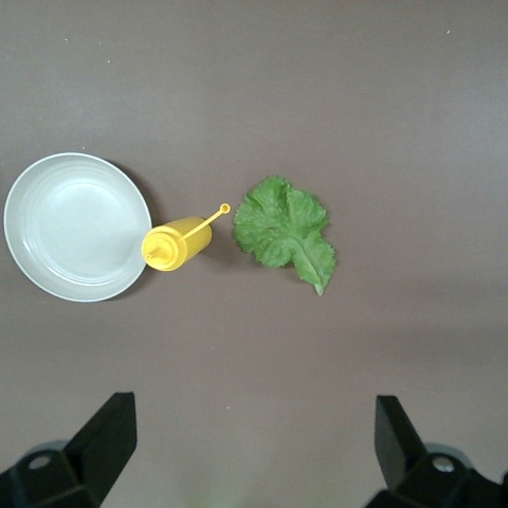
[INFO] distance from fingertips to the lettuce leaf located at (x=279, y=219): 0.39 m
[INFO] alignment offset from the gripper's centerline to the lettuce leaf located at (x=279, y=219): right 0.01 m, then up 0.06 m
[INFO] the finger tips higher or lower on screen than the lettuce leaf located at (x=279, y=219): lower
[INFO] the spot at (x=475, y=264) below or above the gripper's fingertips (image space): above
